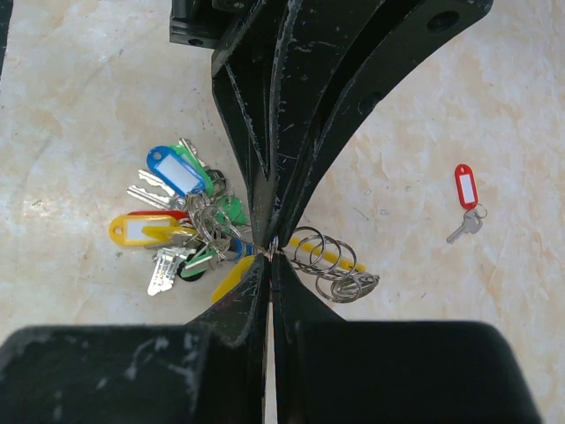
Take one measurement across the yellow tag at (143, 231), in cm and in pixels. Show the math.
Actual size ≈ 2.2 cm
Edges: (143, 215), (143, 245)
Apparent size = 245 − 215 = 30 px
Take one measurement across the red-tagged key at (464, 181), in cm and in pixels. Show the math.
Actual size ≈ 4.8 cm
Edges: (462, 165), (470, 209)
Apparent size = √((470 − 462)² + (209 − 165)²) = 45 px
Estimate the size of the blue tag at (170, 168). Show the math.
Actual size ≈ 4.7 cm
Edges: (150, 150), (198, 192)
Apparent size = √((198 − 150)² + (192 − 150)²) = 64 px
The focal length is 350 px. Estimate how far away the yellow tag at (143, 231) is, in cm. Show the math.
Depth = focal length × actual size ÷ apparent size = 350 × 2.2 ÷ 30 = 25.7 cm
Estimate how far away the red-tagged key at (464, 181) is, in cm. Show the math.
Depth = focal length × actual size ÷ apparent size = 350 × 4.8 ÷ 45 = 37.3 cm
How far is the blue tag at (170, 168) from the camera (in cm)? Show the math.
Depth = focal length × actual size ÷ apparent size = 350 × 4.7 ÷ 64 = 25.7 cm
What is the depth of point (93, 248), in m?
0.240
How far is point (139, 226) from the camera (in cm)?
24.9
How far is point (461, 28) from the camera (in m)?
0.088
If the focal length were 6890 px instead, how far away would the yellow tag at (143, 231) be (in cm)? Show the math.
Depth = focal length × actual size ÷ apparent size = 6890 × 2.2 ÷ 30 = 505.3 cm
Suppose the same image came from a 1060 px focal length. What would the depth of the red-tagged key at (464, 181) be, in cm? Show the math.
Depth = focal length × actual size ÷ apparent size = 1060 × 4.8 ÷ 45 = 113.1 cm
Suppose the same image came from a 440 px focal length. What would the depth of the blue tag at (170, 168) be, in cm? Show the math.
Depth = focal length × actual size ÷ apparent size = 440 × 4.7 ÷ 64 = 32.3 cm
